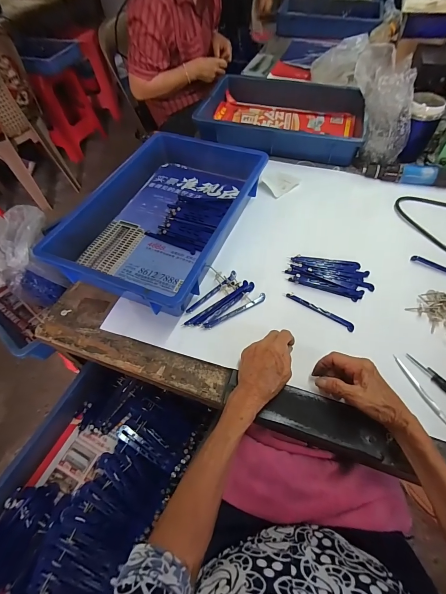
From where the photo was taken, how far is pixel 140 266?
562 millimetres

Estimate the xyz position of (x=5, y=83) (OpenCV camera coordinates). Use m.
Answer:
(-1.013, -0.997, 1.333)

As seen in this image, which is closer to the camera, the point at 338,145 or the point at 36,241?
the point at 36,241

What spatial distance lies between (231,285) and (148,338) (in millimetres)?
171

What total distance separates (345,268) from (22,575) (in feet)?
2.434

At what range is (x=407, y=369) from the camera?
430 millimetres

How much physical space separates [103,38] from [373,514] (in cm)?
166.7

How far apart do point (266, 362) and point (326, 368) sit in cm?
9.1

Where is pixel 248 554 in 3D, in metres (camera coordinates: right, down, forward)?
(0.028, 0.279, 0.310)

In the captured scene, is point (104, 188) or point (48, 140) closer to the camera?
point (104, 188)

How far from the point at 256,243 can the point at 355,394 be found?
356mm

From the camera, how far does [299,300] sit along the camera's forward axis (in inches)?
19.82

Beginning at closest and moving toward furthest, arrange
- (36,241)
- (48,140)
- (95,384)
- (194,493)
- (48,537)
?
1. (194,493)
2. (48,537)
3. (36,241)
4. (95,384)
5. (48,140)

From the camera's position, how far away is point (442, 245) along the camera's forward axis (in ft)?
1.875

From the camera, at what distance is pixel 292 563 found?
29.2 cm

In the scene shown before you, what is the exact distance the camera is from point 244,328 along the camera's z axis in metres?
0.473

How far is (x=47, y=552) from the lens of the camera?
40.2cm

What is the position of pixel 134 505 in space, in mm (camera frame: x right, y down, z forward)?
(-135, 319, 437)

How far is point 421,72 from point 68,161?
2068mm

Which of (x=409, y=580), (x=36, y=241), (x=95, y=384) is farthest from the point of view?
(x=95, y=384)

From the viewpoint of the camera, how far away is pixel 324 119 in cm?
88.3

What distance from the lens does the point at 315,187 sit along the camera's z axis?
2.250ft

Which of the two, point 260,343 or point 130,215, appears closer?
point 260,343
